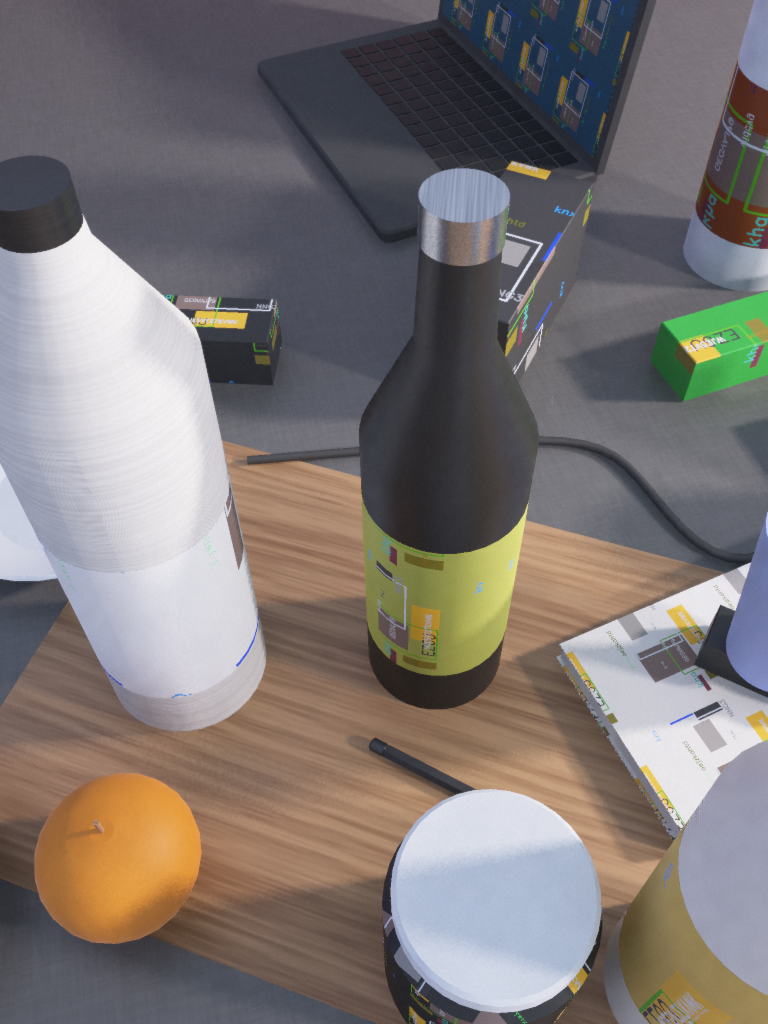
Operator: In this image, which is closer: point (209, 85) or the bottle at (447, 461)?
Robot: The bottle at (447, 461), I think.
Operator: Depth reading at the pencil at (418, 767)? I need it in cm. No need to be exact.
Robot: Roughly 50 centimeters.
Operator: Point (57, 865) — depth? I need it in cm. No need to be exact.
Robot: About 42 centimeters.
